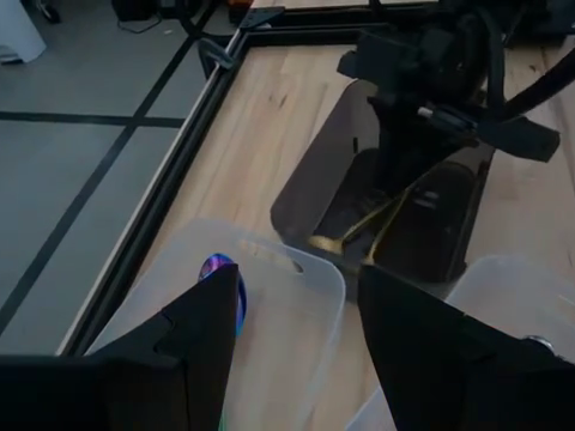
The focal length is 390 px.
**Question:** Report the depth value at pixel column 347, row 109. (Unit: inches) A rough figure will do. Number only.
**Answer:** 15

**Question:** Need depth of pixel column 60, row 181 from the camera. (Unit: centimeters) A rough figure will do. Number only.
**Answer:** 185

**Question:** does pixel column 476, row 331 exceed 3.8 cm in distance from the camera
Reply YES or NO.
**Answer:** YES

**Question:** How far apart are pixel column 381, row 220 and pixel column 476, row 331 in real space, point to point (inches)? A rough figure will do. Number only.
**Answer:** 12

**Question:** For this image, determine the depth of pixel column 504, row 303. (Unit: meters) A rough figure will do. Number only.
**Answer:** 0.31

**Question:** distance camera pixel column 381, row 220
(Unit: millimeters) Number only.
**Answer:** 368

